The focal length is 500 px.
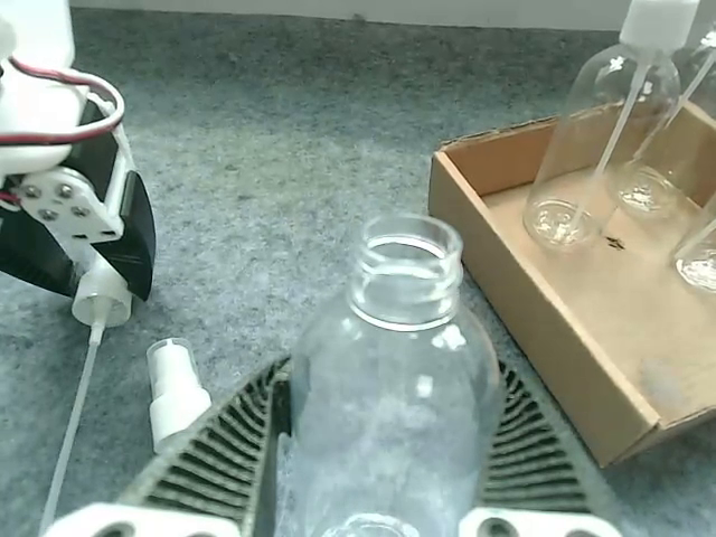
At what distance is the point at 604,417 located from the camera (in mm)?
182

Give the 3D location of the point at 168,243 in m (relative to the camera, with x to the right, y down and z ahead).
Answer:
(-0.104, -0.013, 0.259)

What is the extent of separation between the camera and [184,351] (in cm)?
20.6

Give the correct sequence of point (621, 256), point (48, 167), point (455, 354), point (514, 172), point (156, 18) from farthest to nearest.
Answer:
point (156, 18), point (514, 172), point (621, 256), point (48, 167), point (455, 354)

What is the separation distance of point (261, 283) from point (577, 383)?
0.147 meters

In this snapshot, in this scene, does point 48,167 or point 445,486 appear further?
point 48,167

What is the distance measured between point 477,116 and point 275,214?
6.12 inches

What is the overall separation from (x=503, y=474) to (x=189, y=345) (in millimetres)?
167

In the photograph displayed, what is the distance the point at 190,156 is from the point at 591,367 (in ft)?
0.806

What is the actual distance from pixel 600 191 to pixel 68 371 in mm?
248

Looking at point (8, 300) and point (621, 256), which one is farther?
point (621, 256)

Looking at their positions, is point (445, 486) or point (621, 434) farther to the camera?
point (621, 434)

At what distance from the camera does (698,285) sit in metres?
0.250

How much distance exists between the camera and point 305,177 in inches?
11.59

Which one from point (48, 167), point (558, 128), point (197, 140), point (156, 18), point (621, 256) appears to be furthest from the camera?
point (156, 18)

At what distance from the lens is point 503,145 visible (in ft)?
0.874

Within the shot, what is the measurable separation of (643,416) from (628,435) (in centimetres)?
1.2

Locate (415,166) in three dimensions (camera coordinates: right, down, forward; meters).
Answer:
(0.027, -0.062, 0.304)

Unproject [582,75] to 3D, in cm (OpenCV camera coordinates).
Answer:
(9.0, -8.2, 21.5)

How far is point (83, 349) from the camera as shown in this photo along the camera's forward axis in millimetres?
220

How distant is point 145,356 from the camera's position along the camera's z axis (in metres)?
0.219

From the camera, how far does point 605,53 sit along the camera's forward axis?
208mm

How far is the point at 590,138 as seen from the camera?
0.220 meters
